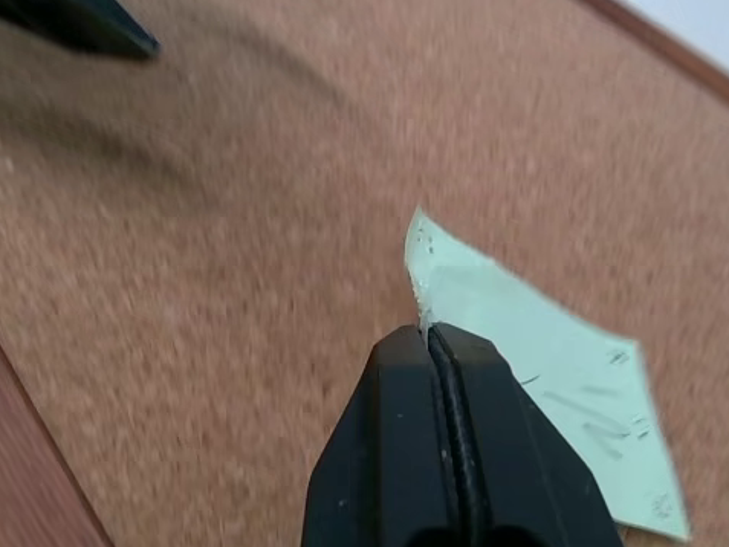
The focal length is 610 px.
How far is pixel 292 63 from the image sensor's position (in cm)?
19.7

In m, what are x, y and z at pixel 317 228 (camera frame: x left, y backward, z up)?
(0.012, -0.155, 0.011)

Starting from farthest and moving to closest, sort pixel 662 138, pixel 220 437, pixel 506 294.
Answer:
pixel 662 138 → pixel 506 294 → pixel 220 437

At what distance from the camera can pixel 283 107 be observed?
182 mm

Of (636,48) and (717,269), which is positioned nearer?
(717,269)

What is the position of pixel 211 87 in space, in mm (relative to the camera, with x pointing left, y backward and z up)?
(46, -181, 56)

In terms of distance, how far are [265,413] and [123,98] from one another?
0.341 feet

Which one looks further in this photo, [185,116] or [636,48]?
[636,48]

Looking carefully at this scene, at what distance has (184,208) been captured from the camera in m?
0.15

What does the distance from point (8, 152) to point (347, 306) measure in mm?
94

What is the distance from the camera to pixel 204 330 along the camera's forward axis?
0.431 feet

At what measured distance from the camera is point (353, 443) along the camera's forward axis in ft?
0.22

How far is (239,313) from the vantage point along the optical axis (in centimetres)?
13.5

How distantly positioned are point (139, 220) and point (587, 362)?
4.37 inches

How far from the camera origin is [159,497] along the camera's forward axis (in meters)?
0.11

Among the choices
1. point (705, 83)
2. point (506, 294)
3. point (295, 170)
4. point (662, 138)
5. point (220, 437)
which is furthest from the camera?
point (705, 83)

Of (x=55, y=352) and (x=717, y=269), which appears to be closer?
(x=55, y=352)

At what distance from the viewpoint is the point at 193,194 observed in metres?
0.15

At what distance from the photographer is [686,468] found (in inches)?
5.26

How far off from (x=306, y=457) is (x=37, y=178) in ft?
0.32

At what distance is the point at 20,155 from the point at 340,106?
0.09 m

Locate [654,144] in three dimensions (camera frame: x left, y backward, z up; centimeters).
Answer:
(-10.1, -21.0, 4.5)

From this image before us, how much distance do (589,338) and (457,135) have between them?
7.9cm
